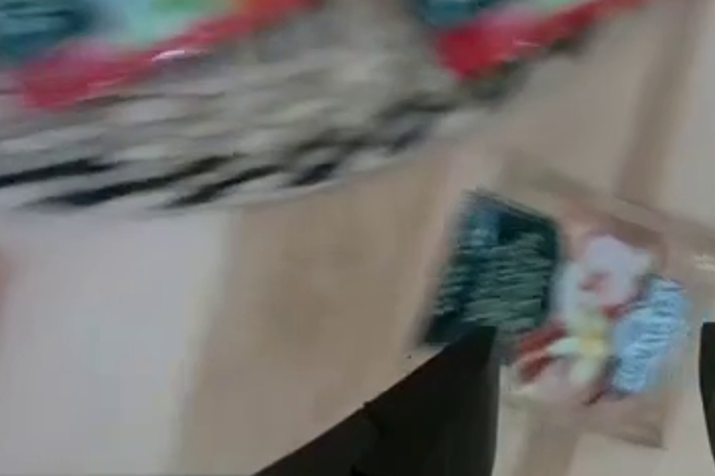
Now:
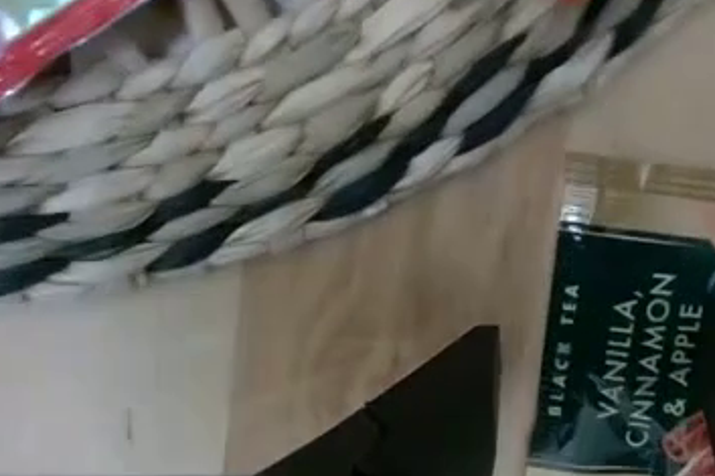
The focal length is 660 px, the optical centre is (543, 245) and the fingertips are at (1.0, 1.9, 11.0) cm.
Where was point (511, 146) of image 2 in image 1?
[418, 157]
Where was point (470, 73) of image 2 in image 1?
[393, 111]
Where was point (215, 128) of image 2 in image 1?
[233, 122]
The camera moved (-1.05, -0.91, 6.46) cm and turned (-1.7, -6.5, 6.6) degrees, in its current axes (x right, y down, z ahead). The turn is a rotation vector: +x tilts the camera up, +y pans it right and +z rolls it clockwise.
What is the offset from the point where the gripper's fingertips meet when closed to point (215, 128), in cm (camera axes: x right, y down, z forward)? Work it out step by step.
In image 1: (233, 122)
Lens distortion: small
Corrected for the turn = (233, 122) rotated by (1.7, 6.5, -6.6) degrees = (306, 139)
Shift in x = 306 - 215 = 91 px
Pixels from centre = 306 - 543 = -237 px
Depth = (focal length * move right - pixels from centre * move ahead) / shift = (660 * (-1.05) - (-237) * 6.46) / 91 = (-693 - (-1531.02)) / 91 = 838.02 / 91 = 9.2 cm
Right of the camera = (x - centre x) * depth / focal length = (215 - 543) * 9.2 / 660 = -4.6 cm
Down from the camera = (y - centre y) * depth / focal length = (128 - 245) * 9.2 / 660 = -1.6 cm
Offset = (right, down, depth) - fingertips = (-4.6, -1.6, 9.2) - (1.0, 1.9, 11.0) = (-5.6, -3.5, -1.8) cm
Would the fingertips close on that exact spot? no
